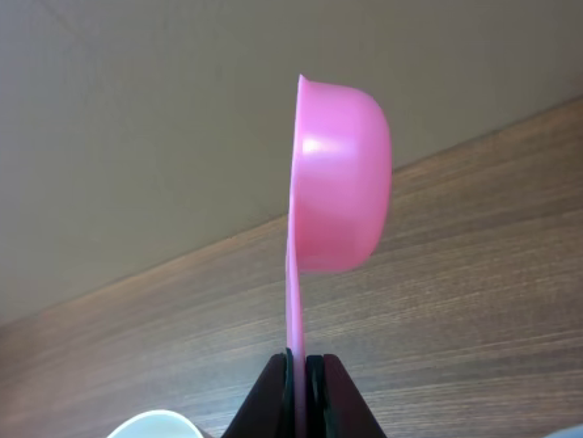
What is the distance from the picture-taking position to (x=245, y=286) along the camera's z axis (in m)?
0.510

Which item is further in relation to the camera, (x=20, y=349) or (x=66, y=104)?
(x=20, y=349)

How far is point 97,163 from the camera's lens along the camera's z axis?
1.584 ft

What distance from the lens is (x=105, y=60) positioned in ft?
1.253

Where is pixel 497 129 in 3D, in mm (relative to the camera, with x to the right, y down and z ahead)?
(208, -91, 420)

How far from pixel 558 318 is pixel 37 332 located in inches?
31.41

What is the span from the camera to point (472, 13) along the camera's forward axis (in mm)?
333

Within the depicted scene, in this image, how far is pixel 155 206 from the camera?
0.540m

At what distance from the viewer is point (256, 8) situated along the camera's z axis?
33.9 centimetres

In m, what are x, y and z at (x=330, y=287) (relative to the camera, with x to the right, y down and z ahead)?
(0.041, 0.070, 0.434)

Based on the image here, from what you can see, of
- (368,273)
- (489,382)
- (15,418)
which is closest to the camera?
(489,382)

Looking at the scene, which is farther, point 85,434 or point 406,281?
point 85,434

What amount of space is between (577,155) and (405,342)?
0.220m

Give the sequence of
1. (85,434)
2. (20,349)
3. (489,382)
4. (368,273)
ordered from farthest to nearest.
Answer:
(20,349) > (85,434) > (368,273) > (489,382)

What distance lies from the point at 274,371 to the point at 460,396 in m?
0.280

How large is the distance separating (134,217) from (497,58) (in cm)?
45.2

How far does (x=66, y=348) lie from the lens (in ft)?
2.200

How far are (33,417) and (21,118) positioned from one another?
17.21 inches

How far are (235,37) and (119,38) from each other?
0.099m

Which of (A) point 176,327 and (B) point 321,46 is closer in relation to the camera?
(B) point 321,46

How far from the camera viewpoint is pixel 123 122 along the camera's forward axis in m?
0.436

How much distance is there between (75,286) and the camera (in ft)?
2.328

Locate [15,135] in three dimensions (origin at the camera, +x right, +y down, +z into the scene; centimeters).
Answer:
(-29.2, -8.8, 45.6)
